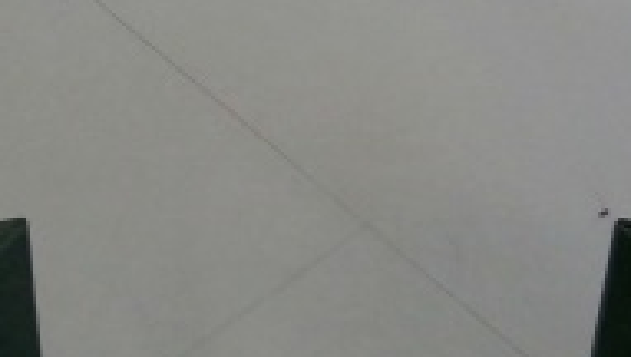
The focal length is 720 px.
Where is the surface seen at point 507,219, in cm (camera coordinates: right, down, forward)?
(5.3, 1.2, 20.8)

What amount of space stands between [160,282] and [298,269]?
3.7cm

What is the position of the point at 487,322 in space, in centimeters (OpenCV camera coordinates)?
(4.3, 3.7, 18.5)

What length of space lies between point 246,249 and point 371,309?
3.8 centimetres

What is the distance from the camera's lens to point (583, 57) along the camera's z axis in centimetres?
25.8

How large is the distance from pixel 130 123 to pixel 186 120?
18 mm

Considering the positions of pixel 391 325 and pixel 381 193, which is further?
pixel 381 193

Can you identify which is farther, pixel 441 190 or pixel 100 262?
pixel 441 190

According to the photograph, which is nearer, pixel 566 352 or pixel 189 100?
pixel 566 352

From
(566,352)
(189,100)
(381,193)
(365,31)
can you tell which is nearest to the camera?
(566,352)

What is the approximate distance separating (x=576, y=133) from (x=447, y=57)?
0.050m

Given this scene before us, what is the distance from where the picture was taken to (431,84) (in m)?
0.244

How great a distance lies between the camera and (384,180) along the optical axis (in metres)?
0.215

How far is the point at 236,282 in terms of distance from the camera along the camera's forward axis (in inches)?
7.37

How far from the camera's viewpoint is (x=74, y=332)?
0.174 meters

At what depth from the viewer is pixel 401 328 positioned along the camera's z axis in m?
0.182

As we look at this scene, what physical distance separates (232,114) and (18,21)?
9.3 centimetres

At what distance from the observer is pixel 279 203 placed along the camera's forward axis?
20.7 cm

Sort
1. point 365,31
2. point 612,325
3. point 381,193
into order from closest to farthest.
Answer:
1. point 612,325
2. point 381,193
3. point 365,31

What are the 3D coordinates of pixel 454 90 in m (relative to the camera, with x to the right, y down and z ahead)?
(0.045, -0.028, 0.243)

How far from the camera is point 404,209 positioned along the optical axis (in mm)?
208

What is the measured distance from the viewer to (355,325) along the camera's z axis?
18.1 cm

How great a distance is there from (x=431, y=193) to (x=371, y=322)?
48 mm
